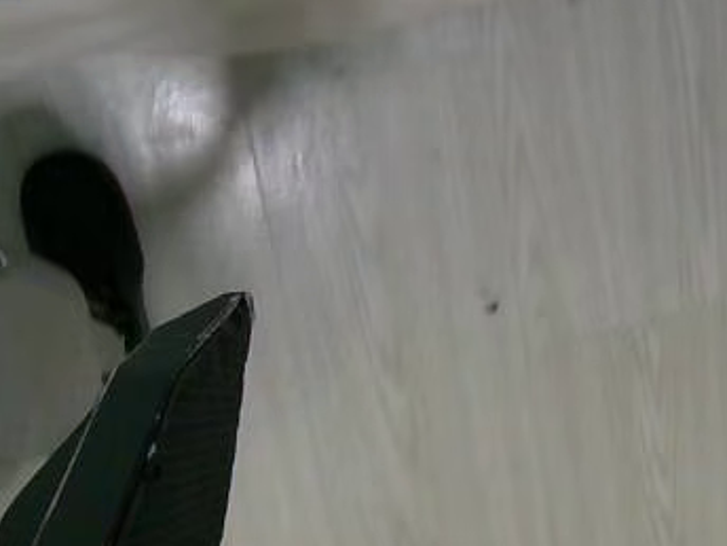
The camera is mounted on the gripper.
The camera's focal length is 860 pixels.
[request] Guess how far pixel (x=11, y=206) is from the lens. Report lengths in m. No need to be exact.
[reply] It's roughly 0.63 m from the lens.
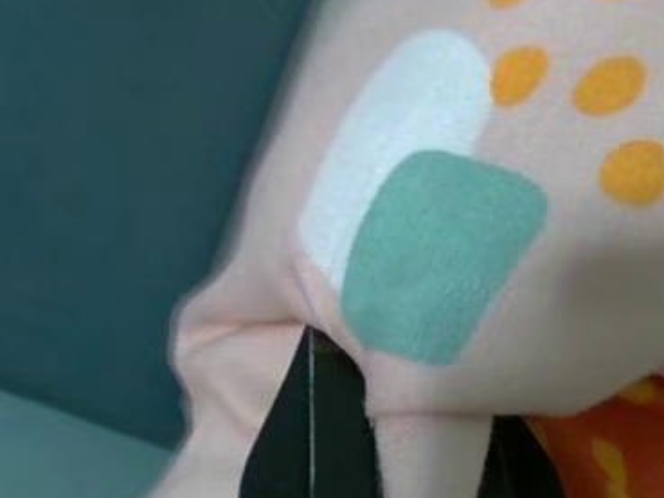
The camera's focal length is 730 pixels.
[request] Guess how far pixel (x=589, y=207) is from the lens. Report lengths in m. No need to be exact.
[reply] It's roughly 0.07 m from the lens.
